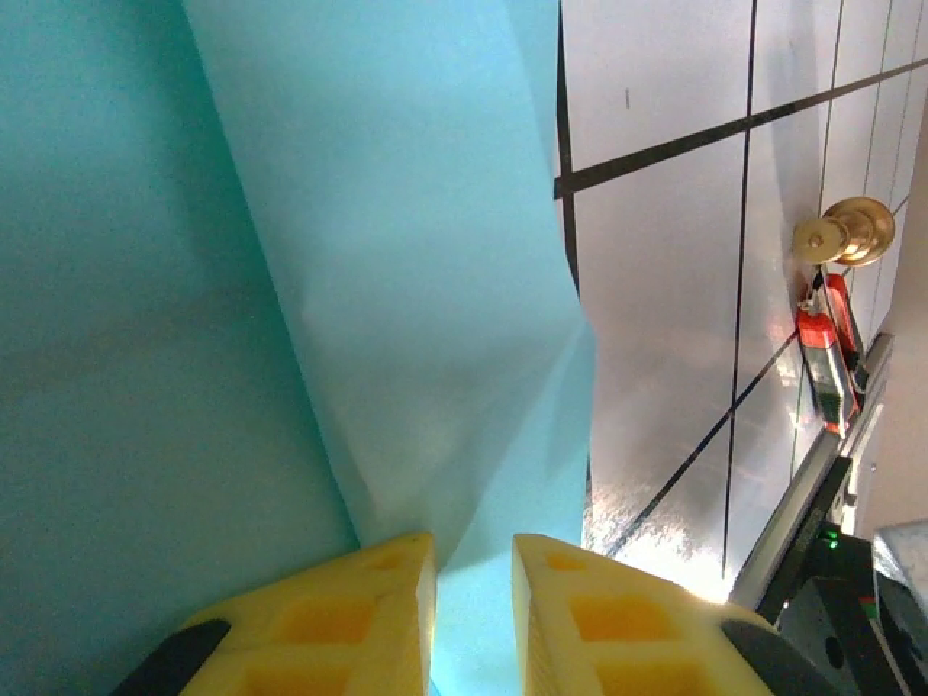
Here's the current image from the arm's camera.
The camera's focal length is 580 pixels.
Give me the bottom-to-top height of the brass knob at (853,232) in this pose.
2.5 centimeters
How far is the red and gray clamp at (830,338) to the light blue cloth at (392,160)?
25.5 centimeters
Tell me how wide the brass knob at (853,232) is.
2.7 centimeters
